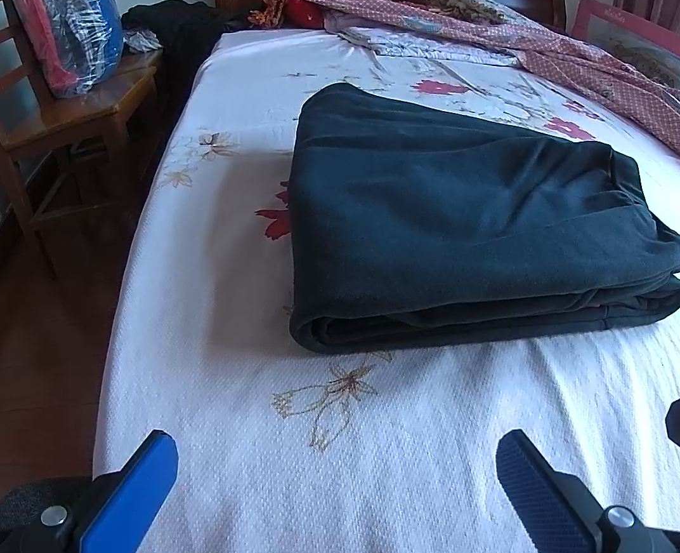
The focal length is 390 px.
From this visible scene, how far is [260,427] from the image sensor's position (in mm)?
172

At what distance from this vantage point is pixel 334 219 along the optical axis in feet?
0.705

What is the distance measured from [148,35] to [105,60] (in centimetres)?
42.2

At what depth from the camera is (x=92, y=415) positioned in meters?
0.682

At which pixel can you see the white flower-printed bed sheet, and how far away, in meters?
(335, 536), 0.136 meters

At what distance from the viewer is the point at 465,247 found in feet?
0.651

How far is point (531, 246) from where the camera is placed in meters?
0.199

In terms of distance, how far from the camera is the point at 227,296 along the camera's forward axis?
0.762 feet

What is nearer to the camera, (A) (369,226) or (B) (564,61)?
(A) (369,226)

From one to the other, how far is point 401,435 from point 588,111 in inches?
34.86

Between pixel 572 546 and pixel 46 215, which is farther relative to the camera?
pixel 46 215

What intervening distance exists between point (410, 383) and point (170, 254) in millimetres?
183

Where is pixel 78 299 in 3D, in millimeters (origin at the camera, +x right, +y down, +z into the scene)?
(-726, 42, 916)

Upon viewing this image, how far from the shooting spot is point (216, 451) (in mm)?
160

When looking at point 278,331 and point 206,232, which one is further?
point 206,232

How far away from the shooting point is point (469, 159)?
0.947ft

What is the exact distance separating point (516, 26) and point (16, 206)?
5.171 feet

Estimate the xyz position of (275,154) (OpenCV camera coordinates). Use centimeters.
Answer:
(-6.2, -12.2, 37.3)
